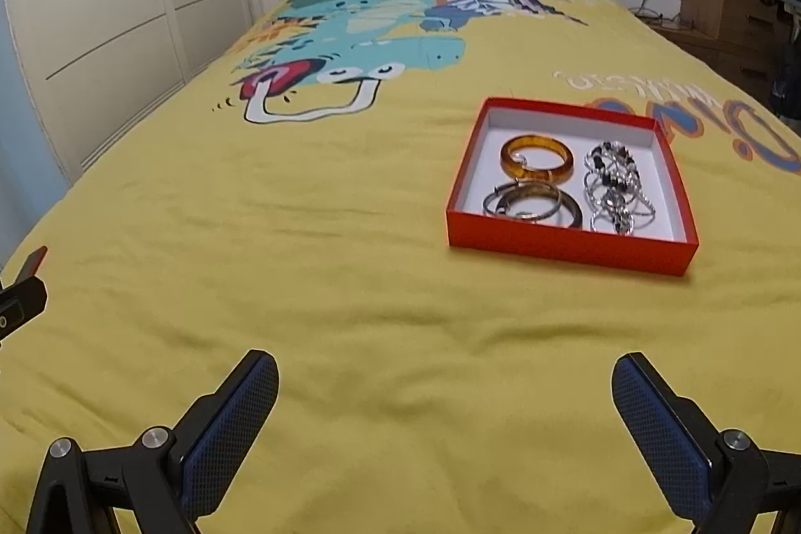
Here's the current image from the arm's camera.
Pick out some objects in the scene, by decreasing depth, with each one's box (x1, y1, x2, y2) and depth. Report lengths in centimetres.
1. amber bangle: [501, 134, 574, 184], 37.9 cm
2. amber bangle: [495, 182, 583, 228], 35.9 cm
3. red box: [446, 98, 699, 276], 26.4 cm

